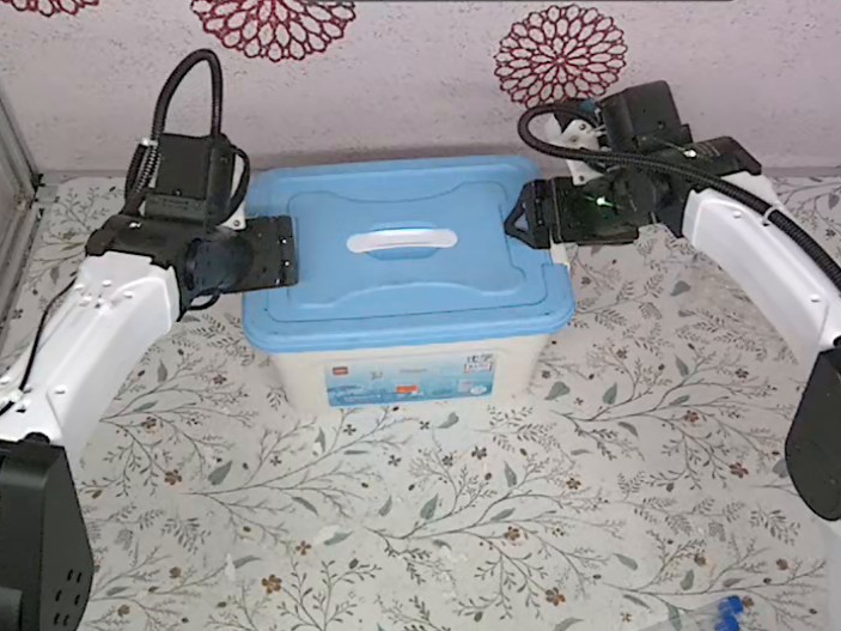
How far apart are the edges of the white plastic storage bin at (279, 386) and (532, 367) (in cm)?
27.1
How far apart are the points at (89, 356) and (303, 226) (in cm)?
42.2
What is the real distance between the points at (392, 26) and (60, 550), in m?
0.79
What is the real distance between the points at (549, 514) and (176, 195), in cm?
51.1
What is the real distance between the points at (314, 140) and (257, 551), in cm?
57.7
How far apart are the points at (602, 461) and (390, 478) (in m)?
0.23
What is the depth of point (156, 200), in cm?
70.4
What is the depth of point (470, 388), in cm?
98.0
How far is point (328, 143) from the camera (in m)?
1.25
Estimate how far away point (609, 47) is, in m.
1.14
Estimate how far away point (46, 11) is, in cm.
107.7
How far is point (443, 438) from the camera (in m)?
0.98
